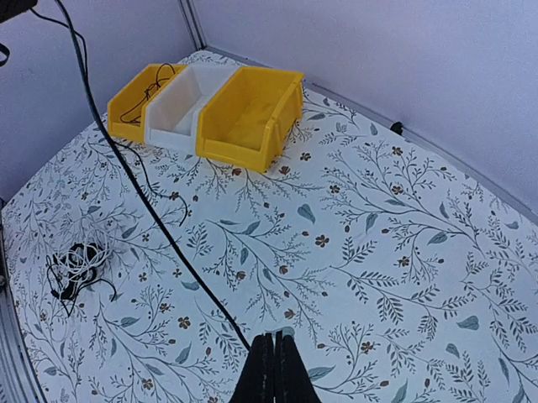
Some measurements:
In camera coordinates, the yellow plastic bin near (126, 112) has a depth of twenty-one inches.
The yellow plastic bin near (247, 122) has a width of five inches.
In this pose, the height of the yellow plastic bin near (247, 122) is three inches.
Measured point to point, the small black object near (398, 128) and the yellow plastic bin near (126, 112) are twenty-one inches apart.
